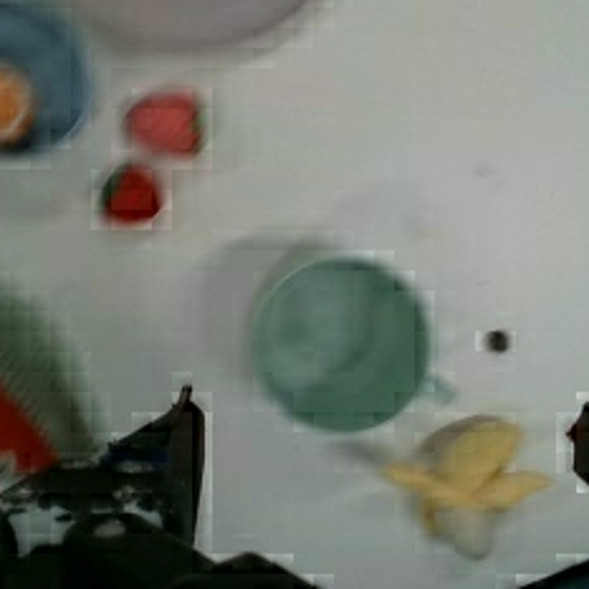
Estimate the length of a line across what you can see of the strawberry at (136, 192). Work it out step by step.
True span ~ 3.9 cm
Opposite edges: (104, 192), (160, 192)
Apparent span = 160 - 104 = 56 px
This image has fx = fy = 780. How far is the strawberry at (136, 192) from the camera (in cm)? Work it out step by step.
Distance = focal length * true span / apparent span = 780 * 3.9 / 56 = 54.3 cm
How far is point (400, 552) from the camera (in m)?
0.539
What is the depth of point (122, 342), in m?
0.561
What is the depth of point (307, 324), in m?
0.553
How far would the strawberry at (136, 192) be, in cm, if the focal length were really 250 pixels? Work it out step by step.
Distance = focal length * true span / apparent span = 250 * 3.9 / 56 = 17.4 cm
